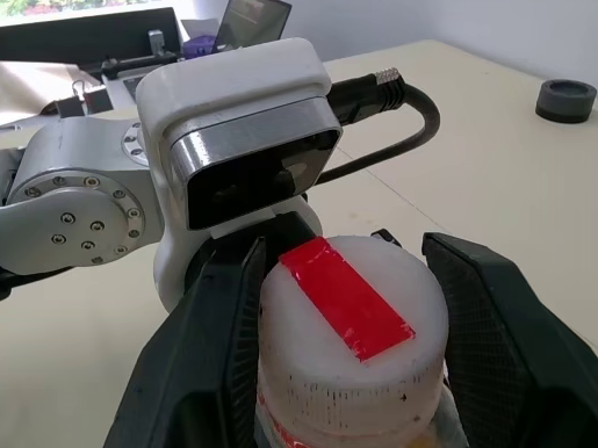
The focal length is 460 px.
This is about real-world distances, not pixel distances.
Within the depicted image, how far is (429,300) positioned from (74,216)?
0.153 m

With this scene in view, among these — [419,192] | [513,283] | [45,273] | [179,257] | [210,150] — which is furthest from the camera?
[419,192]

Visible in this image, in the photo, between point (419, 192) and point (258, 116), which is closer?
point (258, 116)

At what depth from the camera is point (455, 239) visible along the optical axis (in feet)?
0.314

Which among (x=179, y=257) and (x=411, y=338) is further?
(x=179, y=257)

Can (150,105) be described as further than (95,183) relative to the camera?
No

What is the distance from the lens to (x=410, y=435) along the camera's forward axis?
0.087m

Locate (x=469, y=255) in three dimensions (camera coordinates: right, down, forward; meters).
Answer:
(0.031, 0.006, 0.084)

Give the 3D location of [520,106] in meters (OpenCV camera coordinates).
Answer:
(0.288, -0.153, 0.581)

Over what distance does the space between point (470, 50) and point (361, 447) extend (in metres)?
0.784

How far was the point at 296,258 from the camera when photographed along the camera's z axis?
0.096 m

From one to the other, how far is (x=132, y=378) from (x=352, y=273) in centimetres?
4.5

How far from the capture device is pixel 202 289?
0.077 m

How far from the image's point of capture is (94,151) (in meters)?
0.187

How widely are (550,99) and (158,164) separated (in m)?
0.560

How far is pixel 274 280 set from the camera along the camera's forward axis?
0.312ft

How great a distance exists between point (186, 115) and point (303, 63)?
31 millimetres

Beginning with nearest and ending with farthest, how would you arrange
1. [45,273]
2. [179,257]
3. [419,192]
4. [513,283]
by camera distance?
[513,283] < [179,257] < [45,273] < [419,192]

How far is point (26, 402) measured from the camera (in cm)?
29.2

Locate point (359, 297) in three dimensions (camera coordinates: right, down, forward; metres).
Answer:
(0.012, 0.014, 0.087)

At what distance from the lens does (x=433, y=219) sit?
41.0 centimetres

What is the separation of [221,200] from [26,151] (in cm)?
13.0

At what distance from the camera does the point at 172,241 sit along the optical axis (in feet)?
0.490
